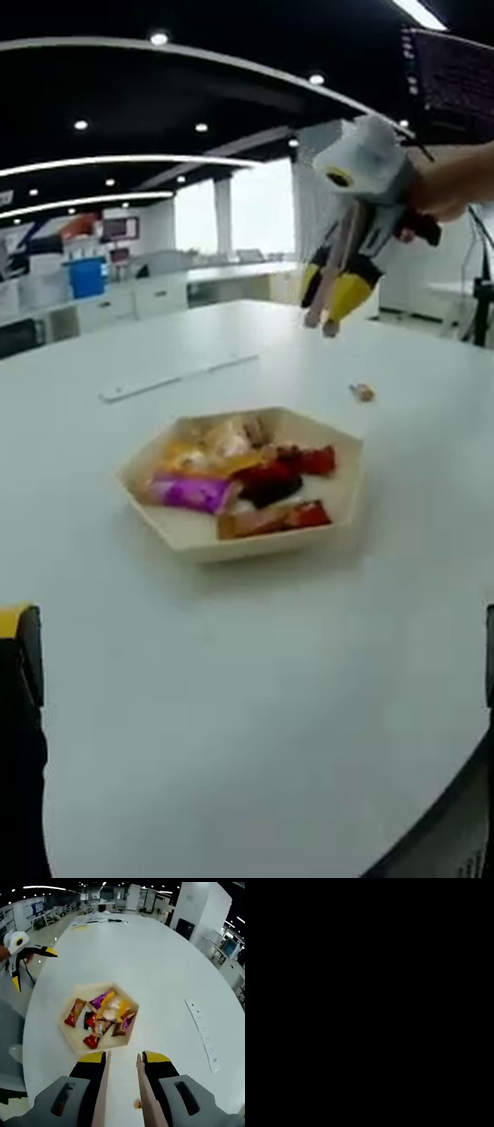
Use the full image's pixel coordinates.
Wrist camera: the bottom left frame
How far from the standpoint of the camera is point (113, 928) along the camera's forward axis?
71.9 cm

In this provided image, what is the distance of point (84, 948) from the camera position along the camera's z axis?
0.493 metres

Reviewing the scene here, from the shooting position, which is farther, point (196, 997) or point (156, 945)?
point (156, 945)

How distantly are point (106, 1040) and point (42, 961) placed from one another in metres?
0.503

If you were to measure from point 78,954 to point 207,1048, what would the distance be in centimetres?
66.9

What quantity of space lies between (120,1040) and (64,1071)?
0.166 m

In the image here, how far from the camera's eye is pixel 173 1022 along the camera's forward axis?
1.003 feet

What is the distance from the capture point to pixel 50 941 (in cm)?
239.4

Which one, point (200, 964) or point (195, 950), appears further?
point (195, 950)

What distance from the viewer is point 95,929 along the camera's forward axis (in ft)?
2.221

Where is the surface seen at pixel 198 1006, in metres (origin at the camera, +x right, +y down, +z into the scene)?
(0.302, 0.009, 0.352)

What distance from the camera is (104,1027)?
0.257 meters

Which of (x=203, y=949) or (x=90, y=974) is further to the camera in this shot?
(x=203, y=949)

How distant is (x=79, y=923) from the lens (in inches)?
30.77

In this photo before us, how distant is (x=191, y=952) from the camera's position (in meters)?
0.657

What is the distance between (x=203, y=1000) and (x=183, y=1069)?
30.9 centimetres

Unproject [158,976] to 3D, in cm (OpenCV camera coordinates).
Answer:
(14.9, -11.4, 41.6)

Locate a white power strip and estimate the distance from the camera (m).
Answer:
(204, 1035), 0.286 m

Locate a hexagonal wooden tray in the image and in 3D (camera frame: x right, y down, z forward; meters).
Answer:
(72,1042), at (-0.123, 0.095, 0.235)
